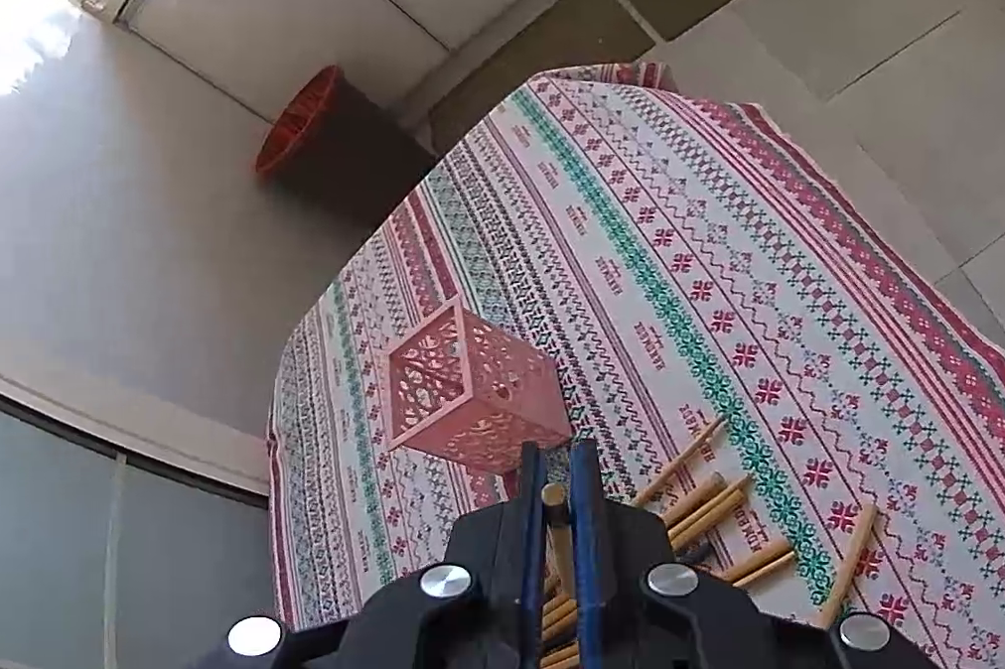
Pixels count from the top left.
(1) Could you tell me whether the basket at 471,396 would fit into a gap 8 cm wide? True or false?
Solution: false
